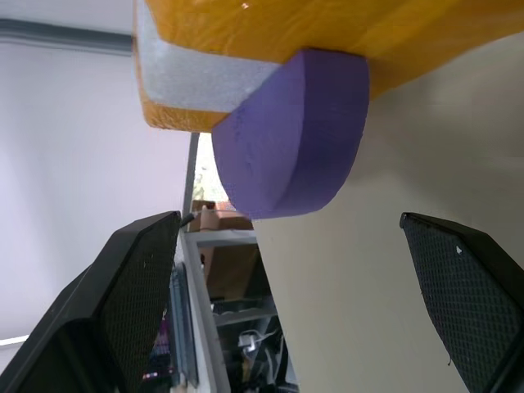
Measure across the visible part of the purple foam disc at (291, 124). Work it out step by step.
Real size ≈ 4.7 cm
Opposite edges: (258, 88), (344, 181)
Apparent size = sqrt((344 - 258)^2 + (181 - 88)^2) = 127 px
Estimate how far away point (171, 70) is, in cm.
10.8
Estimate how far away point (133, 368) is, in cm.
6.7
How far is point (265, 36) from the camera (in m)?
0.087
